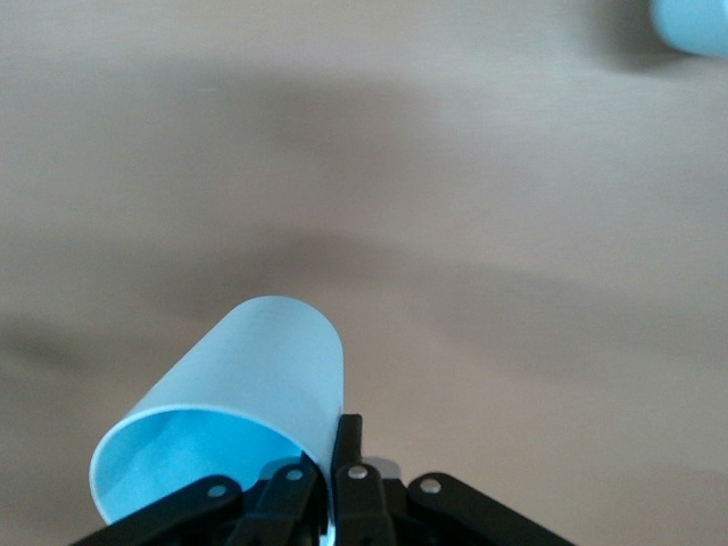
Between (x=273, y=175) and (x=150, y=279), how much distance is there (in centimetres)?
13.4

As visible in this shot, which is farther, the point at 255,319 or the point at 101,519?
the point at 101,519

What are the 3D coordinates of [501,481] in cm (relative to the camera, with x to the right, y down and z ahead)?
(11.5, 17.7, 37.4)

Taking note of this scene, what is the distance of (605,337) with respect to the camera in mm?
312

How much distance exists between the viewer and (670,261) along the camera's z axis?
0.286m

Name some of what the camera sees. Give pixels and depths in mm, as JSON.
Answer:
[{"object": "cup", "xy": [245, 398], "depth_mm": 122}]

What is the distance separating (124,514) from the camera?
0.138 meters

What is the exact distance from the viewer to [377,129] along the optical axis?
27.8 centimetres

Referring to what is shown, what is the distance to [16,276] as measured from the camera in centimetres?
35.8

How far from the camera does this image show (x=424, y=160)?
0.282 m

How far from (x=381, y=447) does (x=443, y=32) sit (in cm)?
31.5

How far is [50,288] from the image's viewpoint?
0.358m

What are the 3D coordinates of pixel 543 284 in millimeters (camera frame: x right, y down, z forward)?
(122, 7, 303)

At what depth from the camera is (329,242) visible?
31.1 cm

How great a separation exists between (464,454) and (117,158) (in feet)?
1.156

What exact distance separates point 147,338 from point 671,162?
0.399 meters

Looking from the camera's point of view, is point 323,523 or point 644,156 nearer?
point 323,523

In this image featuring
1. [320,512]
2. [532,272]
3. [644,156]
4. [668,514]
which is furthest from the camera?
[668,514]
